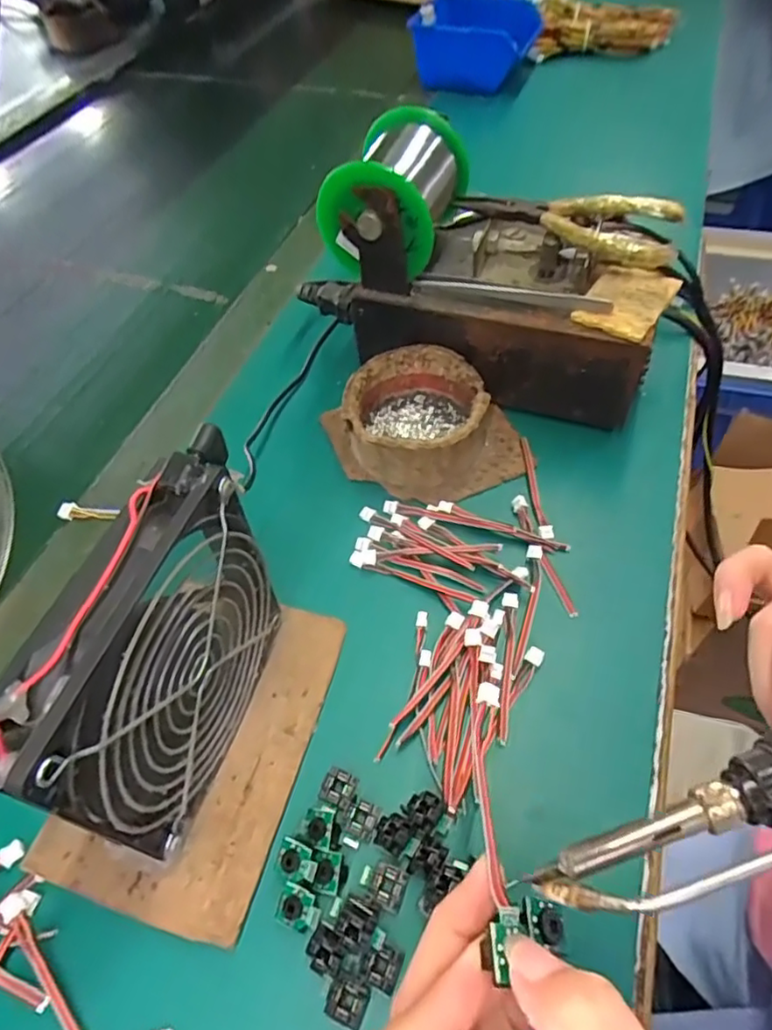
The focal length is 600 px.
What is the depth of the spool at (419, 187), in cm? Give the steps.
Edge pixels: (430, 108), (348, 268)
Actual span ≈ 10.7 cm
Span in the image = sqrt((430 - 348)^2 + (268 - 108)^2) = 180 px
Depth = focal length * actual span / span in the image = 600 * 10.7 / 180 = 35.7 cm
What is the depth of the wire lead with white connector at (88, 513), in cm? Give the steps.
Edge pixels: (56, 512), (120, 512)
Actual span ≈ 3.9 cm
Span in the image = 120 - 56 = 64 px
Depth = focal length * actual span / span in the image = 600 * 3.9 / 64 = 36.6 cm
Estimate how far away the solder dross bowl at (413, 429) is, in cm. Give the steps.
Edge pixels: (419, 345), (419, 501)
Actual span ≈ 9.6 cm
Span in the image = 501 - 345 = 156 px
Depth = focal length * actual span / span in the image = 600 * 9.6 / 156 = 36.9 cm
